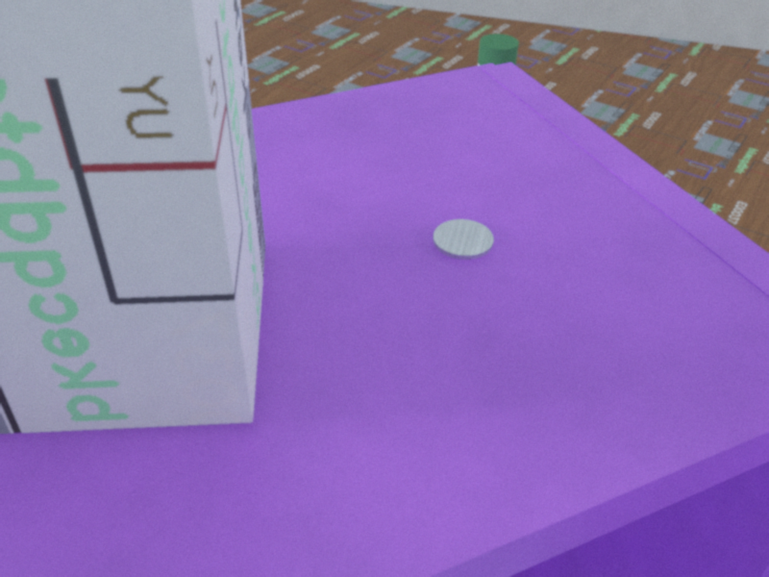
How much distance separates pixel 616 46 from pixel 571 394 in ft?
9.049

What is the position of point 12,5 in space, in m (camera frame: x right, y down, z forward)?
(-0.058, -0.044, 0.121)

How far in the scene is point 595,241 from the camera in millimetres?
248

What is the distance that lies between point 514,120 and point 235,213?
6.73 inches

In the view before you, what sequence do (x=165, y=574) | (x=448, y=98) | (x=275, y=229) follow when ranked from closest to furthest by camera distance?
(x=165, y=574), (x=275, y=229), (x=448, y=98)

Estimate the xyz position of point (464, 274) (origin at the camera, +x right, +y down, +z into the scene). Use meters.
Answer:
(0.024, -0.004, 0.235)

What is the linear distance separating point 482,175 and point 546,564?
240mm

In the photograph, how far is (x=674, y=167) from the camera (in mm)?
2097

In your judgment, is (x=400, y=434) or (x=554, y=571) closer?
(x=400, y=434)

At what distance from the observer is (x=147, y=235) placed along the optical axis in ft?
0.496

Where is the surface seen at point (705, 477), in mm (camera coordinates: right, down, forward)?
(78, 46, 190)

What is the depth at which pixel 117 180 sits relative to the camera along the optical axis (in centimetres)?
14.3

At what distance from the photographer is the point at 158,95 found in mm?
133

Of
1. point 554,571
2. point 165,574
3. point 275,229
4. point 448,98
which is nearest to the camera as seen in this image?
point 165,574

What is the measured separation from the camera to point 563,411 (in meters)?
0.194

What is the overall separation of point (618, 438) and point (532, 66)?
8.327 feet

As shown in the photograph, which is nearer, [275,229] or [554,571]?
[275,229]

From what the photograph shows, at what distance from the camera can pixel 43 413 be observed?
182 mm

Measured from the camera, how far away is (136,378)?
0.578 feet

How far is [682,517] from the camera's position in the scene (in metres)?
0.295

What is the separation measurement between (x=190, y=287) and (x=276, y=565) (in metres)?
0.060

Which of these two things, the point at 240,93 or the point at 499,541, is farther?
the point at 240,93

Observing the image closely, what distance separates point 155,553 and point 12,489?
0.126 feet
